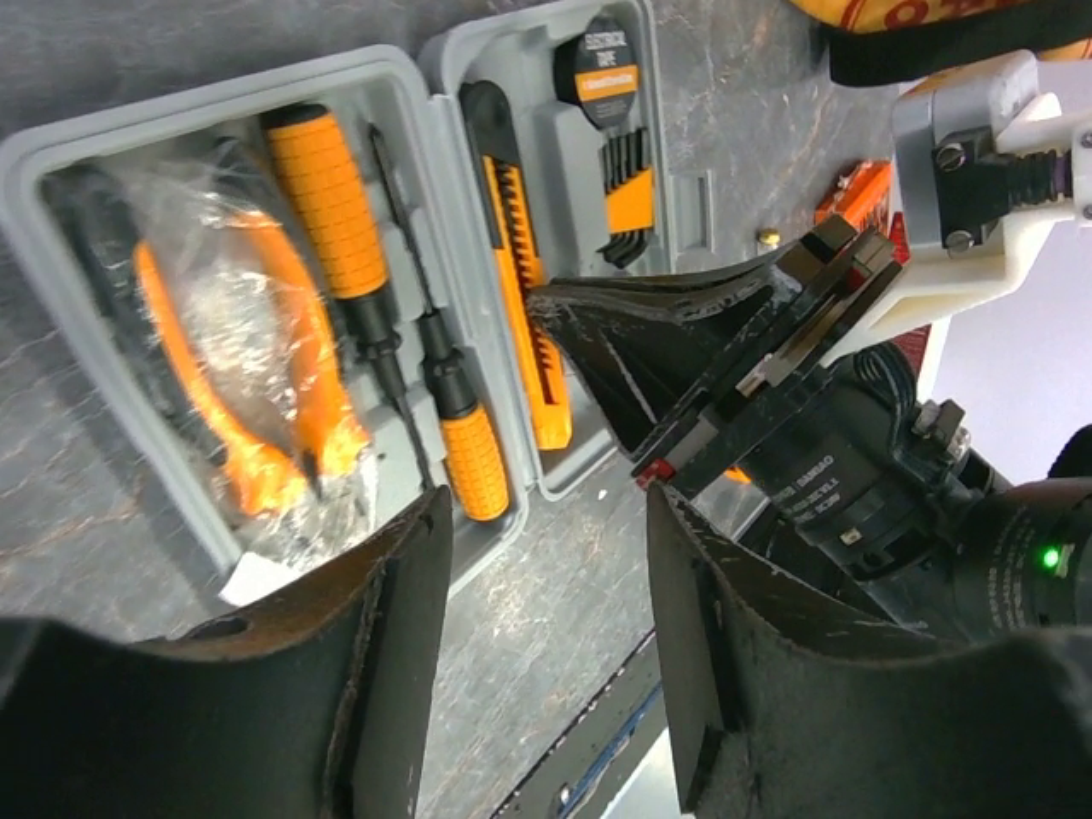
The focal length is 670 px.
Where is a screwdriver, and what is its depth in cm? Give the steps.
Pixel: (475, 468)
Opposite edges: (403, 201), (490, 519)
Apparent size = √((490 − 403)² + (519 − 201)²) = 330 px
True size ≈ 13.3 cm
Distance = focal length × true size / apparent size = 670 × 13.3 / 330 = 27.0 cm
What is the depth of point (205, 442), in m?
0.185
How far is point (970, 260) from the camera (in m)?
0.160
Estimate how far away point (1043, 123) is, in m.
0.146
